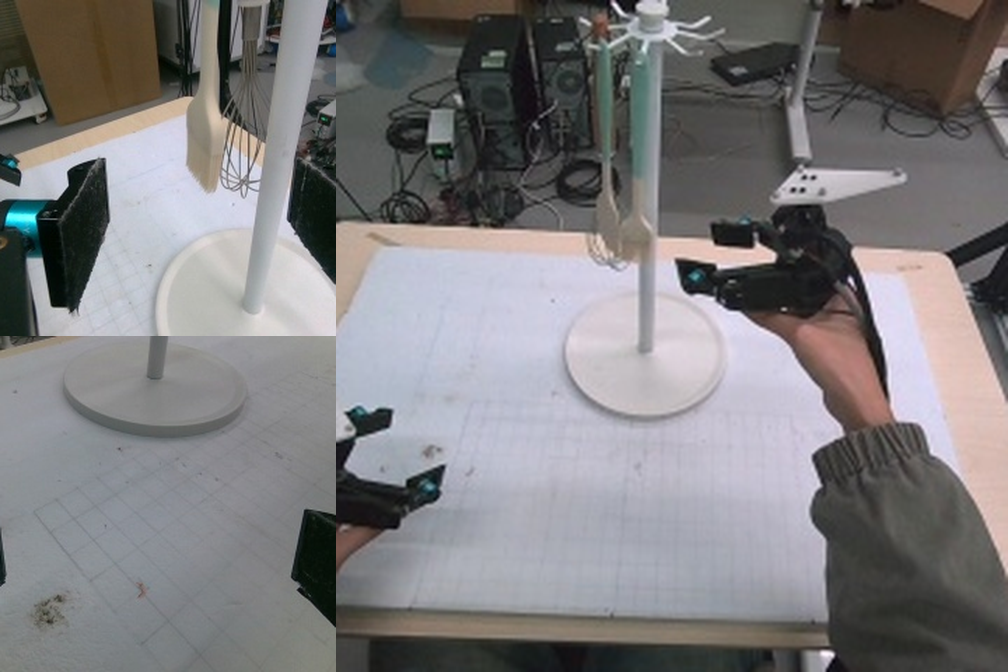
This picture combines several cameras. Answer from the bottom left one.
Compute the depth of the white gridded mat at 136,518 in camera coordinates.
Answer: about 22.0 cm
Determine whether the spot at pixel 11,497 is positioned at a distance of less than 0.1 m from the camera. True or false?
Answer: false
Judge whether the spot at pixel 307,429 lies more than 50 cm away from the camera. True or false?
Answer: false
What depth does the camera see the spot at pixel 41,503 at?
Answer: about 21.6 cm
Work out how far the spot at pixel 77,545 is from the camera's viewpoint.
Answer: about 19.7 cm
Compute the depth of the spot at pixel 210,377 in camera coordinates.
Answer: about 36.6 cm
